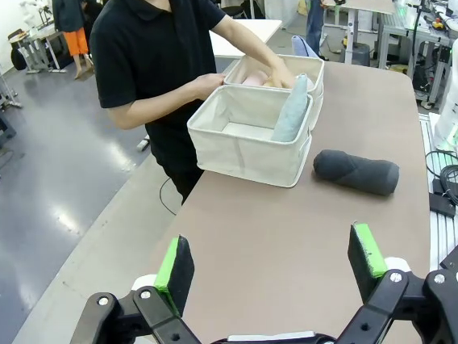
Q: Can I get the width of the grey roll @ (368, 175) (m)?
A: I'd put it at 0.075 m.
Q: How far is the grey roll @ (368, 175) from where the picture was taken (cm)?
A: 63.2 cm from the camera.
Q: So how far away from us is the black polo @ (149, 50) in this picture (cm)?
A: Approximately 72.1 cm.
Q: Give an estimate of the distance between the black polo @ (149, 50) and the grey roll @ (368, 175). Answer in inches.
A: About 25.0 in.
